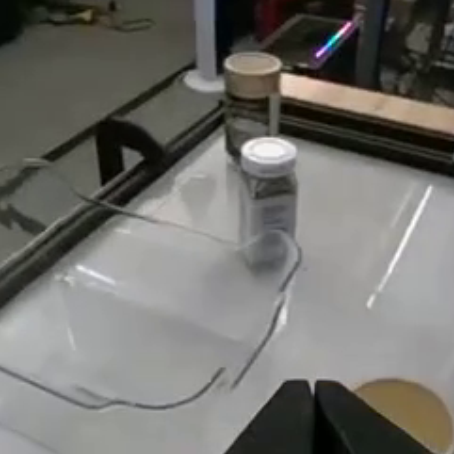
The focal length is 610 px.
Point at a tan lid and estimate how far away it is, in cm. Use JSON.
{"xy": [249, 66], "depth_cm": 62.0}
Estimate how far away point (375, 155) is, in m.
0.72
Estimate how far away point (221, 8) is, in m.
3.03
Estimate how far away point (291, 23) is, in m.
2.10
